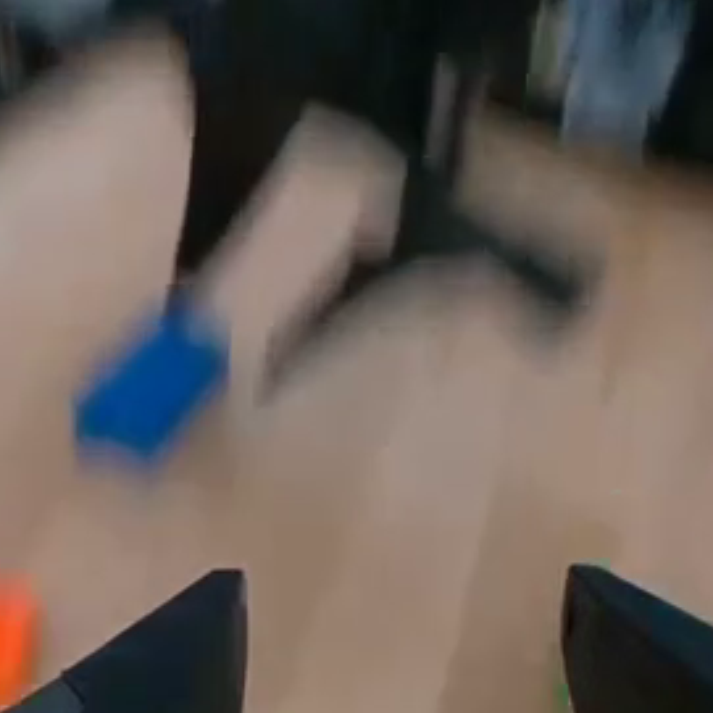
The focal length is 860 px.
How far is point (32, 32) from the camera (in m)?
0.475
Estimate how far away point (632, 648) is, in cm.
8.4
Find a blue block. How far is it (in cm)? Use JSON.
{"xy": [161, 380], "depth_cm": 31.1}
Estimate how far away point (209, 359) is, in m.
0.323
